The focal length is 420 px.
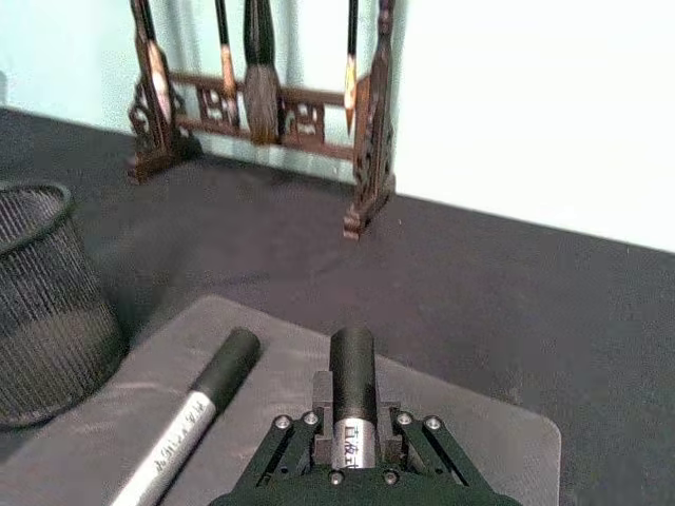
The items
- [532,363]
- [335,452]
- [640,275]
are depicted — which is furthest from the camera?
[640,275]

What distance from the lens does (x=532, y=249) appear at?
1.120 feet

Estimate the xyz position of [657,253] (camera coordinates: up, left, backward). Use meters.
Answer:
(0.000, -0.263, -0.335)

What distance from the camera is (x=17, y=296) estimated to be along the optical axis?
0.178 metres

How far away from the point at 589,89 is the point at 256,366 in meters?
0.311

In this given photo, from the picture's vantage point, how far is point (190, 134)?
1.639 ft

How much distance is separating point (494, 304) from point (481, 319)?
0.81 inches

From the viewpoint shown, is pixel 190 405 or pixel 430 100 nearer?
pixel 190 405

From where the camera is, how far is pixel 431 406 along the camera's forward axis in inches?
8.53

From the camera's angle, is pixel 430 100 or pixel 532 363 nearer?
pixel 532 363

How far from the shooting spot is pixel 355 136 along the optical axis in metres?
0.350

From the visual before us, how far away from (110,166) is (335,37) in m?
0.297

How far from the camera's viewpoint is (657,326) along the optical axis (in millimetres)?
266

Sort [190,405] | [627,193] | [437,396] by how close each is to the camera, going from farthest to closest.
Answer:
[627,193], [437,396], [190,405]

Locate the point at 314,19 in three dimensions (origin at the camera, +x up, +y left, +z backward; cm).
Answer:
(21.5, 1.8, -37.9)

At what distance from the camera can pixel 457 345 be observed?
0.253 meters

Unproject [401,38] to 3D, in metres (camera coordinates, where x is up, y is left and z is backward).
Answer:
(0.184, -0.057, -0.354)

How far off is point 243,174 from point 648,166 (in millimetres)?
374

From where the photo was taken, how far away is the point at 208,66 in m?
0.462

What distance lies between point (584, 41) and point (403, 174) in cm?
17.9

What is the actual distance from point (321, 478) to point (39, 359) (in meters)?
0.164

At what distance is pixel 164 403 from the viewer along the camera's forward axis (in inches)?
8.54
